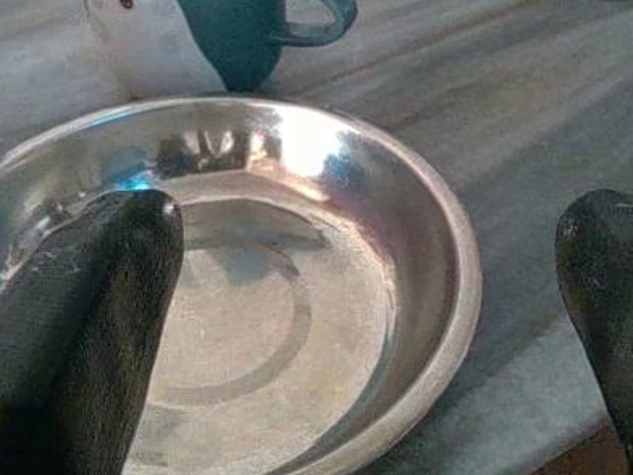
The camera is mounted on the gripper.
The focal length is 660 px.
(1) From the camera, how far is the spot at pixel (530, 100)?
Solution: about 10.5 inches
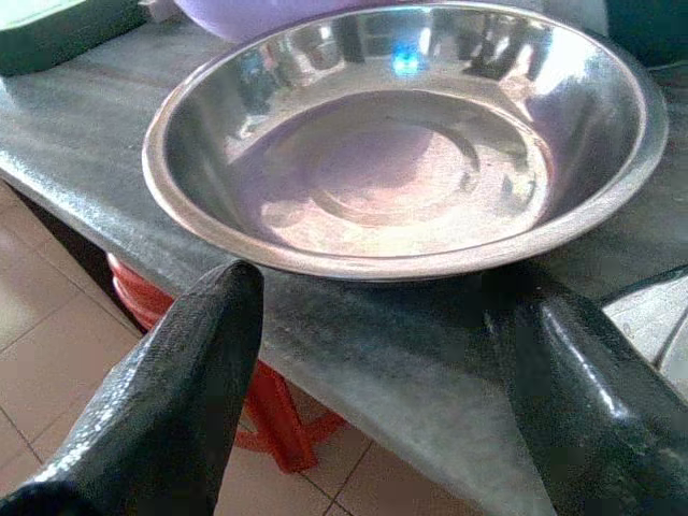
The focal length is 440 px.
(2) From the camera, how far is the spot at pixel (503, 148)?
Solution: about 5.6 inches
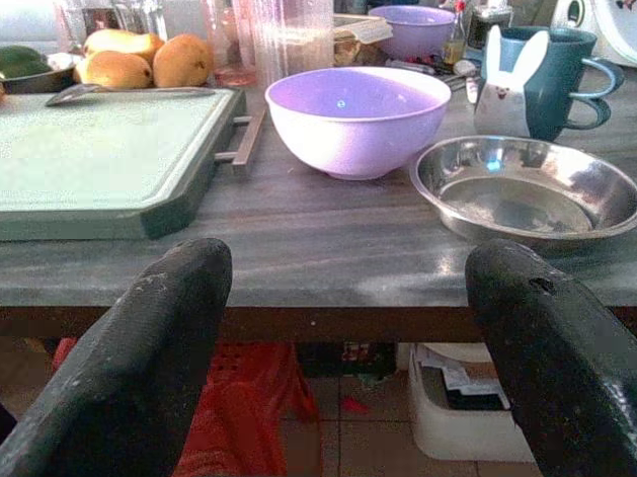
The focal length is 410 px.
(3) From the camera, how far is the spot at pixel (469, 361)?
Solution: about 27.0 inches
